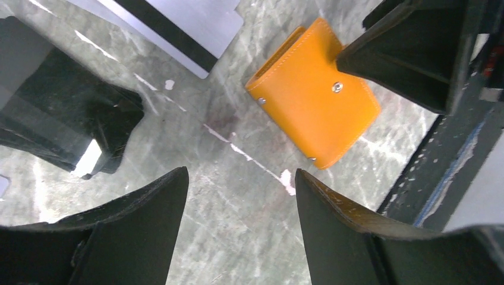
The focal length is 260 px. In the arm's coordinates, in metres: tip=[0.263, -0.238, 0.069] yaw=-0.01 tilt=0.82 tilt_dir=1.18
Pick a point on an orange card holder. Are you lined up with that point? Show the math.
Orange card holder: at (317, 100)
Going straight down, the gripper lands at: (215, 155)
Gap right in the image ≈ 0.078 m
Gap up in the image ≈ 0.045 m
Image right, in the arm's axes = (cos(yaw), sin(yaw)) = (cos(-0.01), sin(-0.01)) = (1.000, -0.010)
Image up, in the arm's axes = (-sin(yaw), cos(yaw)) = (0.010, 1.000)
Move = gap right · image right + gap up · image up = 0.078 · (1.000, -0.010) + 0.045 · (0.010, 1.000) = (0.078, 0.044) m
Goal = tip + move = (0.263, -0.238) + (0.078, 0.044) = (0.341, -0.194) m
Length of the move = √(0.078² + 0.044²) = 0.090 m
Lined up (within 0.02 m)? 0.090 ≥ 0.02, so no
